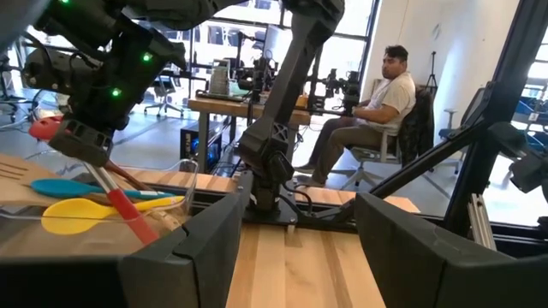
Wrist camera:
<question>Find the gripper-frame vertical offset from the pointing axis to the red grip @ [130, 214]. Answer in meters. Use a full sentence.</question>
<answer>In the gripper's frame, the vertical correction needed to align with the red grip @ [130, 214] is 0.149 m down.</answer>
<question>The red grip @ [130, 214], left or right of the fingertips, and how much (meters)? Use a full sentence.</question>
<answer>Seen from the wrist camera, the red grip @ [130, 214] is offset from the fingertips by 0.211 m to the left.</answer>
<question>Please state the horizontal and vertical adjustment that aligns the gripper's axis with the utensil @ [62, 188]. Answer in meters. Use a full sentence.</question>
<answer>In gripper coordinates, pointing the fingers straight at the utensil @ [62, 188] calls for a shift of 0.290 m to the left and 0.106 m down.</answer>
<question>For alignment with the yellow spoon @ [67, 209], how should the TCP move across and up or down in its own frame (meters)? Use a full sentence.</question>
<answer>In the end effector's frame, pointing the fingers straight at the yellow spoon @ [67, 209] calls for a shift of 0.269 m to the left and 0.122 m down.</answer>
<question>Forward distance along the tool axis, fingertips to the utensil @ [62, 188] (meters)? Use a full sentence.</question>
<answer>In the gripper's forward direction, the gap from the tips to the utensil @ [62, 188] measures 0.225 m.</answer>
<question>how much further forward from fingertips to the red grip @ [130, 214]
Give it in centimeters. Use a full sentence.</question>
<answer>The fingertips would come level with the red grip @ [130, 214] after a forward move of 23.2 cm.</answer>
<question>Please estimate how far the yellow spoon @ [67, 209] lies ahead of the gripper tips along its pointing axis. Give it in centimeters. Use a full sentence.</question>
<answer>Depth-wise, along the approach, the yellow spoon @ [67, 209] lies in front of the fingers by 20.0 cm.</answer>
